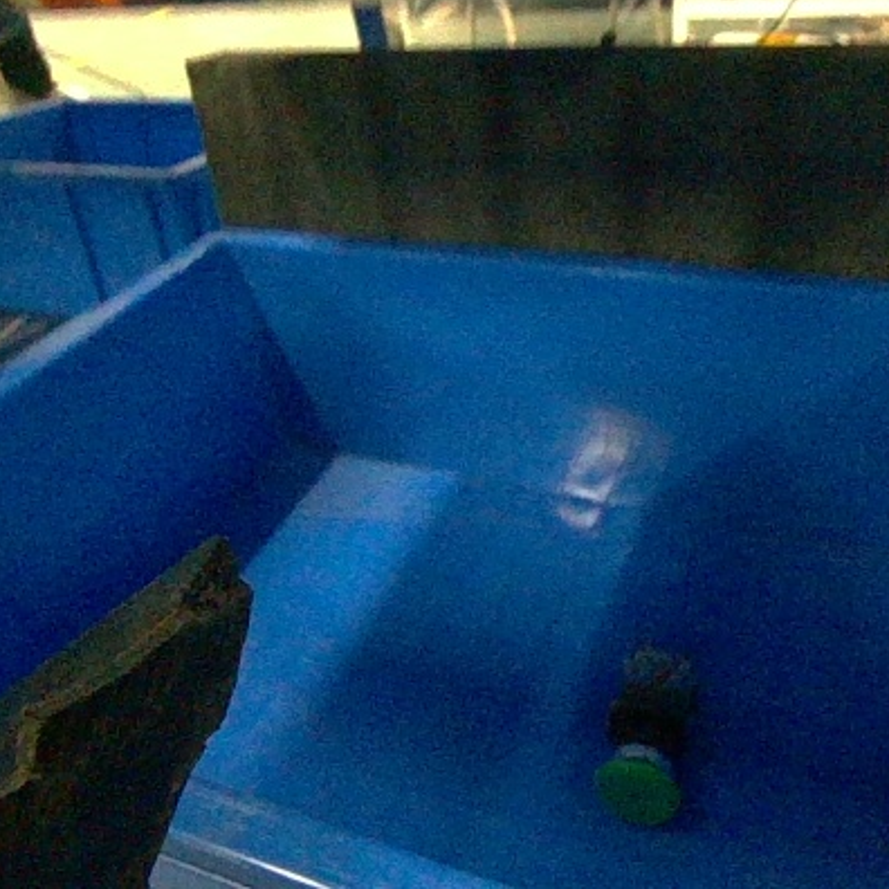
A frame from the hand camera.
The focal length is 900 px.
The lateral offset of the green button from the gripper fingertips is 3.5 centimeters right.
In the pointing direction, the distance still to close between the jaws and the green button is 16.4 centimeters.
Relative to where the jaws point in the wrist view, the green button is 28.3 centimeters down.
